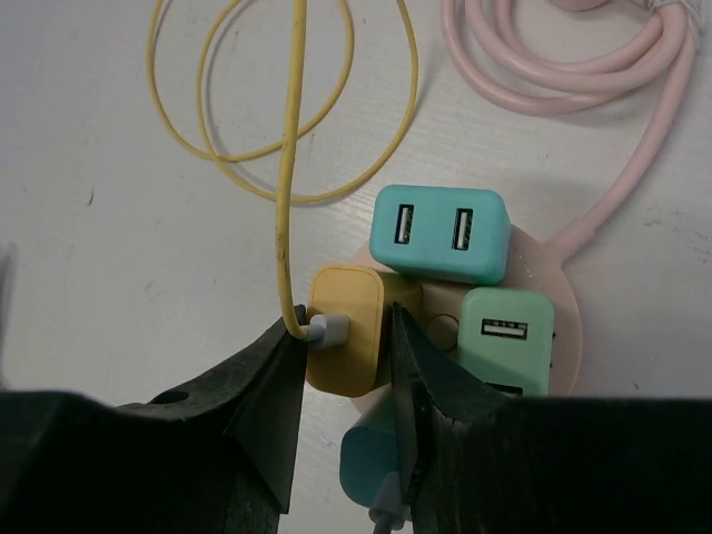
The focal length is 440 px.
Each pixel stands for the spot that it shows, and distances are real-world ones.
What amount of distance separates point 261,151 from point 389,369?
15.9cm

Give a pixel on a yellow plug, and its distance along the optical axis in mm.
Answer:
(347,328), 124 mm

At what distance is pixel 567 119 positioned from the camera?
0.566ft

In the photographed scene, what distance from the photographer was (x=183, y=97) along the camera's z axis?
0.24 metres

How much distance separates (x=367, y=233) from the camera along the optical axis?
199 mm

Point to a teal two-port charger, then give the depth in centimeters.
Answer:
(439, 233), 13.0 centimeters

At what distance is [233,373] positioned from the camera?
0.08 m

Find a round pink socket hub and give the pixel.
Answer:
(556,292)

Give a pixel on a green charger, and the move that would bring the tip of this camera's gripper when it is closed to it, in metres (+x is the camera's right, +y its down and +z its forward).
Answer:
(505, 334), offset (0.045, 0.001, -0.027)

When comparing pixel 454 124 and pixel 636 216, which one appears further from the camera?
pixel 454 124

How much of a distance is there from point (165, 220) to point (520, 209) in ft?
0.60

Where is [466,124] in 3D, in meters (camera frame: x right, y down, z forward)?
(0.043, -0.060, 0.186)

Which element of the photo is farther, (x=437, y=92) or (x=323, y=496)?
(x=437, y=92)

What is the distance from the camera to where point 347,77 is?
8.05 inches

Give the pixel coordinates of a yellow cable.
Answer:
(290, 134)

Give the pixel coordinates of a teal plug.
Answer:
(373, 467)

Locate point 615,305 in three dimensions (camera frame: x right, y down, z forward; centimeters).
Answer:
(9.5, 1.5, 16.5)

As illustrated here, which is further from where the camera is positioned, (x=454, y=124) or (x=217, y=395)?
(x=454, y=124)

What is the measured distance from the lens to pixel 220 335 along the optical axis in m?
0.22

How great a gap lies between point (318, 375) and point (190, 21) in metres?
0.23

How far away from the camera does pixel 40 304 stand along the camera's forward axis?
0.27 m

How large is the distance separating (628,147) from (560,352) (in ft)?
0.27

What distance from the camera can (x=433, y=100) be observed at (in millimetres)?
191
